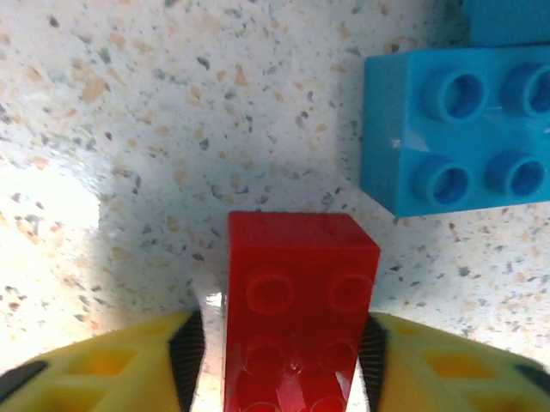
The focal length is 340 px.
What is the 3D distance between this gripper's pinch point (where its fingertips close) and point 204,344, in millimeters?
22

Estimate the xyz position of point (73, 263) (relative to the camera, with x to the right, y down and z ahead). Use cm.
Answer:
(-4.8, 1.4, 8.0)

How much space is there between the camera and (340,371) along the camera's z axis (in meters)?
0.084

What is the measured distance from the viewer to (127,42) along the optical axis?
0.216 ft

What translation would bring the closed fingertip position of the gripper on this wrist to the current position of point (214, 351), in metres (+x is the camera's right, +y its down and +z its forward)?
(-0.019, 0.008, 0.002)

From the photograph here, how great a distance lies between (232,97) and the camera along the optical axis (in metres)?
0.073

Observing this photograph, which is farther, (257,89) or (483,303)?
(483,303)

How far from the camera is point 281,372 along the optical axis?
80 millimetres

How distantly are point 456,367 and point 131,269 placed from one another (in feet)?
0.253

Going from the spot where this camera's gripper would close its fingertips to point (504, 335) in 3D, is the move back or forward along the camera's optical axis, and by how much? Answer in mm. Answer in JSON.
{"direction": "forward", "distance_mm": 20}

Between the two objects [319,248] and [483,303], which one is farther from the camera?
[483,303]

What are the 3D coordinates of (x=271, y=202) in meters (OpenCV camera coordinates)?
(-0.001, -0.001, 0.082)

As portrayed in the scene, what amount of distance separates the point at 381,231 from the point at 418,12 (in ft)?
0.172

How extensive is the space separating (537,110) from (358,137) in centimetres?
3.4

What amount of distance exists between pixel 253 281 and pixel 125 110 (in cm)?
4.5

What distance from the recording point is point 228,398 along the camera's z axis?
0.276 ft

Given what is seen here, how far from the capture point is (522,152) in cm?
6.5

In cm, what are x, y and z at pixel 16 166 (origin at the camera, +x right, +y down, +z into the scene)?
(-5.5, -0.8, 7.0)

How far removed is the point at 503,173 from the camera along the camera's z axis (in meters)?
0.065

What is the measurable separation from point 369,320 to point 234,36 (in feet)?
0.237

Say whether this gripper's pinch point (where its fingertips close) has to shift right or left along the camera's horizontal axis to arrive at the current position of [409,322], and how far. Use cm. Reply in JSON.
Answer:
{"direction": "right", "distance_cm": 3.1}

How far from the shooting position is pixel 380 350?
75 mm

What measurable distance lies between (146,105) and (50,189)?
0.094 ft

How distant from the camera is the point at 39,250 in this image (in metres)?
0.077

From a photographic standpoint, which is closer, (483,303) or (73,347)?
(73,347)
